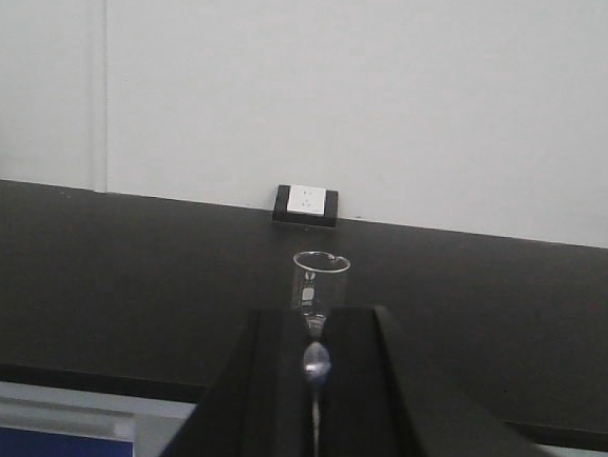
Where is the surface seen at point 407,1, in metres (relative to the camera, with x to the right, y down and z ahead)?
(0.226, -0.496, 1.118)

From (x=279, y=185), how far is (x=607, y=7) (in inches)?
32.38

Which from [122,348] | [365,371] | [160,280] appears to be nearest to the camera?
[365,371]

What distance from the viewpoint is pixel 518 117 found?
3.864 ft

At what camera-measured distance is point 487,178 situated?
1.22 meters

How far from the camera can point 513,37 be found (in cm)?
112.8

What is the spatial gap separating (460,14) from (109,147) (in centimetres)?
86.0

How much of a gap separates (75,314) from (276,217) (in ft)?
1.86

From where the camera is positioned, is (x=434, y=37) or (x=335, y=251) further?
(x=434, y=37)

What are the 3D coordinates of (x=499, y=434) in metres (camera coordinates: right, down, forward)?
(0.027, 0.029, 0.074)

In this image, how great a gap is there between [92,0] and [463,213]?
980mm

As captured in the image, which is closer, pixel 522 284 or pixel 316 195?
pixel 522 284

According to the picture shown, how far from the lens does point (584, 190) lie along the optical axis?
4.008ft

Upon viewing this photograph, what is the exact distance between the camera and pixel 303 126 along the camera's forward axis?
1209 millimetres

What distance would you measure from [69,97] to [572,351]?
1.14 m

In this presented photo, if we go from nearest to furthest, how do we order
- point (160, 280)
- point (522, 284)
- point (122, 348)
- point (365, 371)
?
point (365, 371) < point (122, 348) < point (160, 280) < point (522, 284)

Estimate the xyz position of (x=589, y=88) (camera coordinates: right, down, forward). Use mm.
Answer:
(642, -314, 1152)

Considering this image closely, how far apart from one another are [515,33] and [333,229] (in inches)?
23.18

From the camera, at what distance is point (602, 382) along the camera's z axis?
0.66 metres

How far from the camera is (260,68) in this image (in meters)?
1.18

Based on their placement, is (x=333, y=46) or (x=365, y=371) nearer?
(x=365, y=371)

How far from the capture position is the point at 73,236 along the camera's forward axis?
3.189ft

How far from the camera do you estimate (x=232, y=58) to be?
46.13 inches
